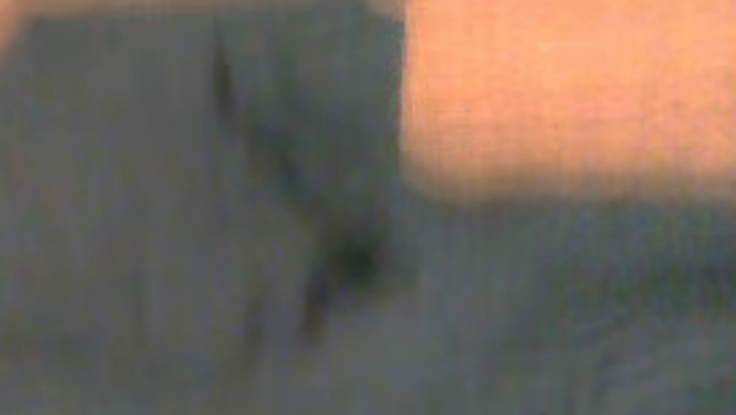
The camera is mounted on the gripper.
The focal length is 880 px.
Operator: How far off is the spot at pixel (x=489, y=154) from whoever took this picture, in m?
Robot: Around 0.32 m.
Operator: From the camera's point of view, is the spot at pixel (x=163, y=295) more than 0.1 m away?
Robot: Yes.
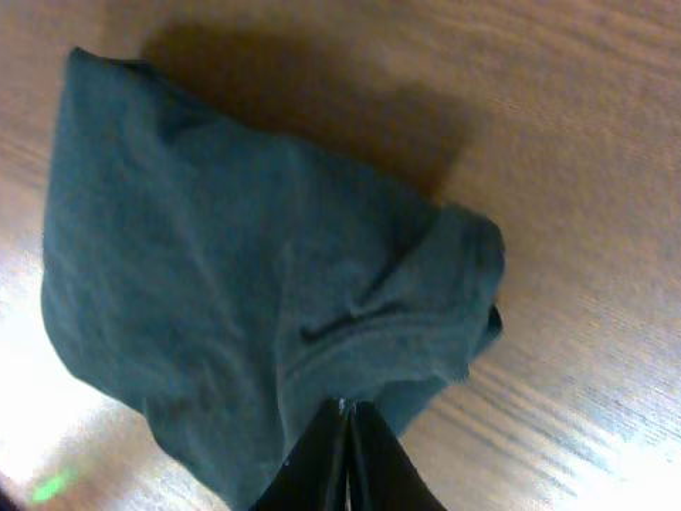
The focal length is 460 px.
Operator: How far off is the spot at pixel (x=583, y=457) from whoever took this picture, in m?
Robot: Around 0.20 m.
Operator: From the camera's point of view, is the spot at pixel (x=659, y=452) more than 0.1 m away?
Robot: Yes.
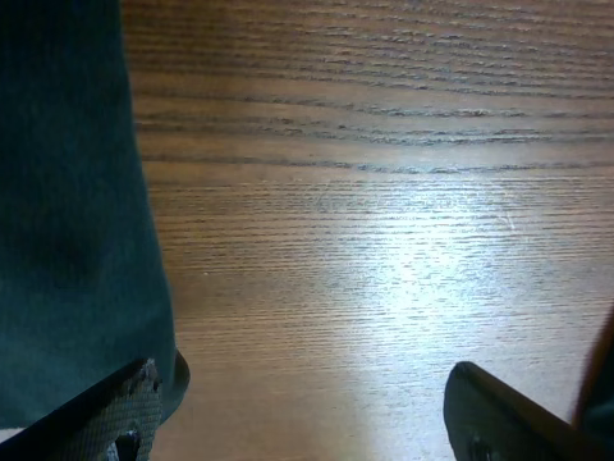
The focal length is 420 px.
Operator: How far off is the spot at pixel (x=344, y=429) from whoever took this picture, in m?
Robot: Around 0.23 m.
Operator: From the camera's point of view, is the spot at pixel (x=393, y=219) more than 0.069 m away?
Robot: Yes.
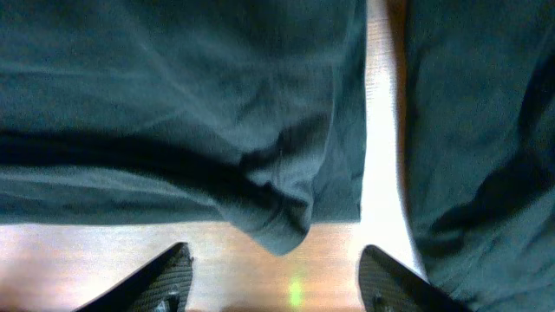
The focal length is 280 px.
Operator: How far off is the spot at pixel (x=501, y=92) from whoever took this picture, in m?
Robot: Around 0.11 m.
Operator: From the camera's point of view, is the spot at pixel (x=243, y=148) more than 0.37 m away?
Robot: No.
